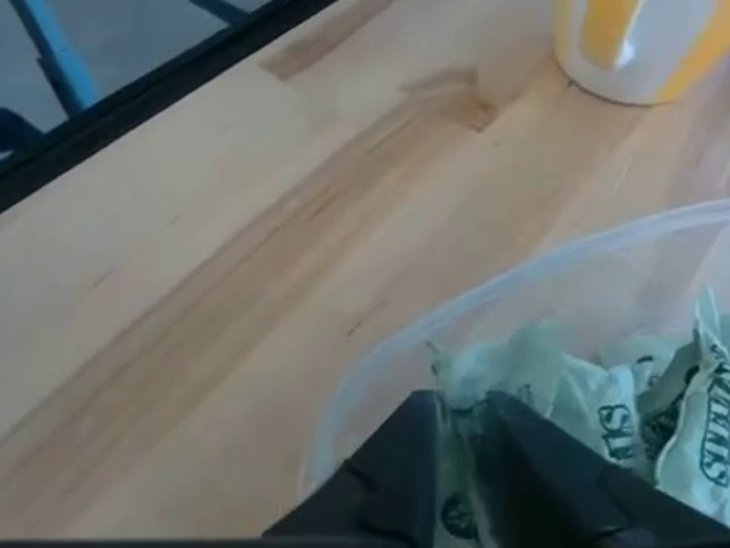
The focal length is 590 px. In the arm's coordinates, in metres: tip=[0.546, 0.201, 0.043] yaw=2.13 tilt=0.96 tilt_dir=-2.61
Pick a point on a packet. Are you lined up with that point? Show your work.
Packet: pixel (459, 498)
Spot straight below the gripper: (452, 502)
Gap right in the picture ≈ -0.003 m
Gap up in the picture ≈ -0.014 m
Picture right, in the arm's axes = (cos(yaw), sin(yaw)) = (cos(2.13), sin(2.13)) = (-0.531, 0.848)
Picture up, in the arm's axes = (-sin(yaw), cos(yaw)) = (-0.848, -0.531)
Move = gap right * picture right + gap up * picture up = -0.003 * (-0.531, 0.848) + (-0.014) * (-0.848, -0.531) = (0.013, 0.005) m
Goal = tip + move = (0.546, 0.201) + (0.013, 0.005) = (0.559, 0.206) m
Length of the move = sqrt(0.013^2 + 0.005^2) = 0.014 m
Lined up (within 0.02 m)? 0.014 < 0.02, so yes
